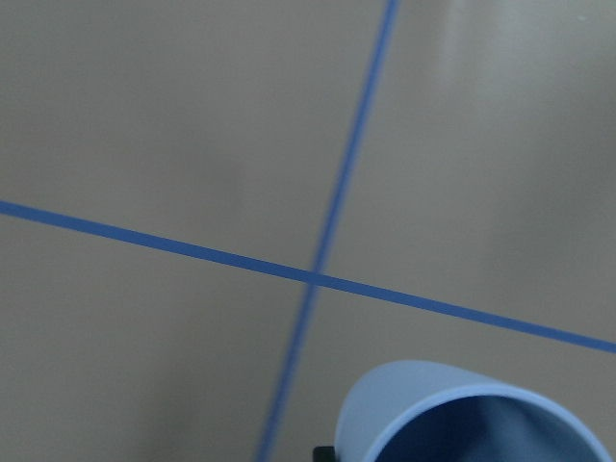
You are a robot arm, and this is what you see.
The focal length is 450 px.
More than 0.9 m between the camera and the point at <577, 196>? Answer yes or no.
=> No.
